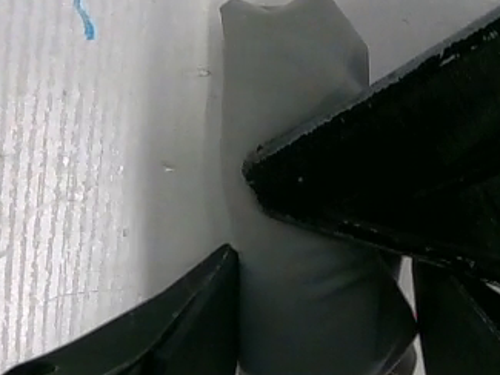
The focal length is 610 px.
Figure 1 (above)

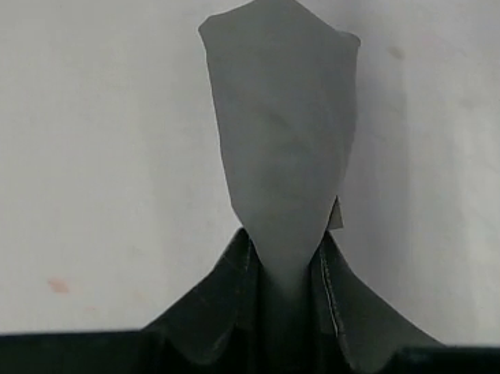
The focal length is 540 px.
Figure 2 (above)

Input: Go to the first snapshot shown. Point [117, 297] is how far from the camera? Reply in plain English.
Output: The depth is 15.4 cm.
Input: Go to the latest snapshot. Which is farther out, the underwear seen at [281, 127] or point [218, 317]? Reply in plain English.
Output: I'd go with the underwear seen at [281, 127].
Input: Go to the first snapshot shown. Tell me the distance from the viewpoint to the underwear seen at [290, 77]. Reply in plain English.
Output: It's 12.0 cm away.
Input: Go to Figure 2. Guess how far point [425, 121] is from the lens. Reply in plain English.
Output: About 18.2 cm from the camera.
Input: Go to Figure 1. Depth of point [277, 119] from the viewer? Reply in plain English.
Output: Roughly 12.3 cm.
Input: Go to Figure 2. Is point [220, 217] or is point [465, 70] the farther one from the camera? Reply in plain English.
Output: The more distant is point [220, 217].
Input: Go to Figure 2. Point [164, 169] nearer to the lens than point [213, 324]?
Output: No.
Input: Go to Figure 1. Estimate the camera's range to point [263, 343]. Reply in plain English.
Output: Depth: 13.0 cm.
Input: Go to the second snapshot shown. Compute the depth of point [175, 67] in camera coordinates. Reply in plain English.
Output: Its depth is about 20.1 cm.
